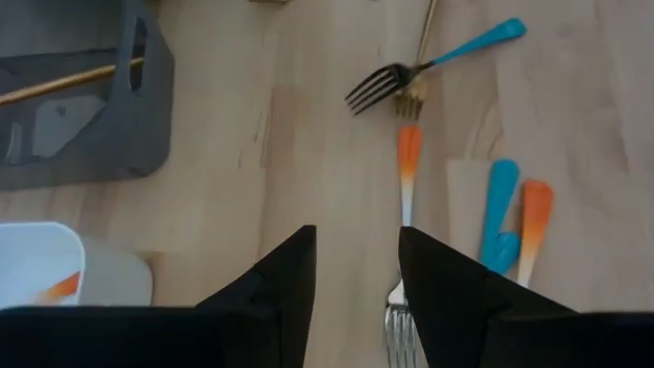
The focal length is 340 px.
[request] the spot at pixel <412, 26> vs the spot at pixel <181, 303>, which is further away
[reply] spot at pixel <412, 26>
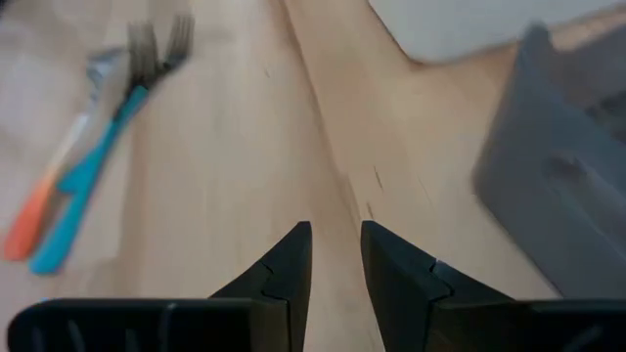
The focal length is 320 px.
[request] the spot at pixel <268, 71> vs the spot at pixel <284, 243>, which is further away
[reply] spot at pixel <268, 71>
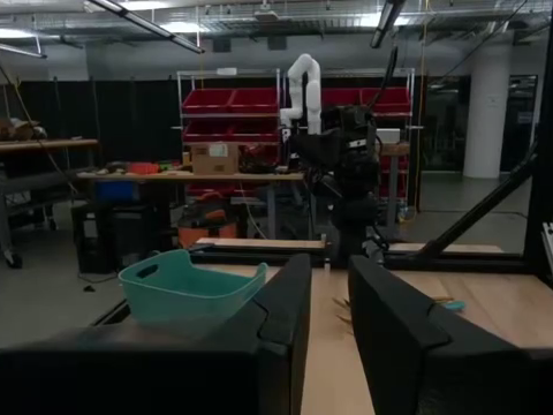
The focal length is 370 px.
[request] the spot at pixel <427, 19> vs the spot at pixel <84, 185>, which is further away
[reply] spot at pixel <427, 19>
